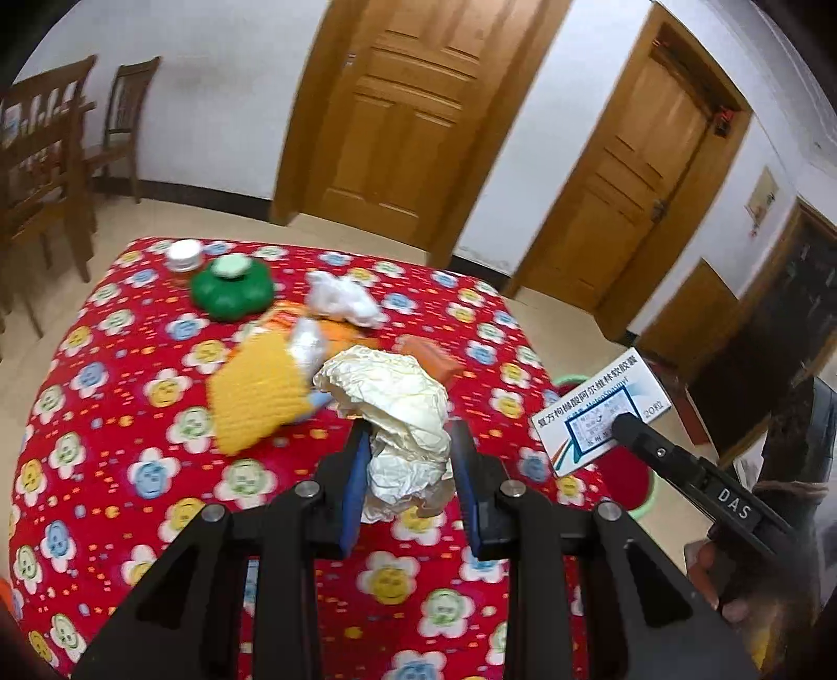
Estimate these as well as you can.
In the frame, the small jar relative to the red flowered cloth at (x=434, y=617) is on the left.
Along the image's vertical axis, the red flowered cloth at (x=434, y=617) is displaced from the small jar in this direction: down.
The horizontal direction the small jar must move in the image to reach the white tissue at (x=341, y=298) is right.
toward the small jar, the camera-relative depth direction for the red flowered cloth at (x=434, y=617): farther
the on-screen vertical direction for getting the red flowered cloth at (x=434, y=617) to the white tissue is up
